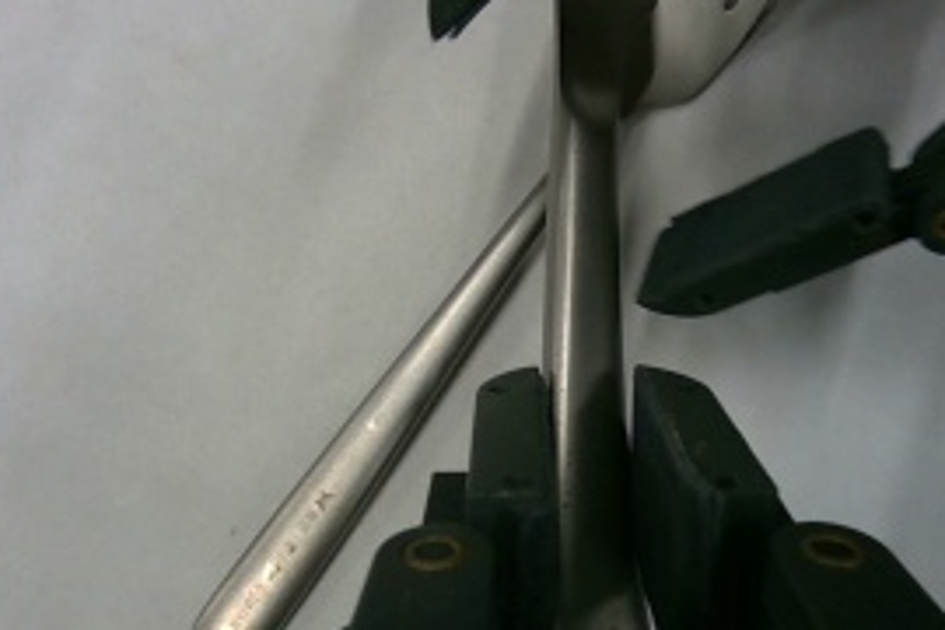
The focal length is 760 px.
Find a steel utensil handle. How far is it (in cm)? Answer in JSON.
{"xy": [260, 596], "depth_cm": 13.8}
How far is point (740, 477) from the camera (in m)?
0.070
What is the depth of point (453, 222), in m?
0.147
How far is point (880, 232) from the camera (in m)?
0.105
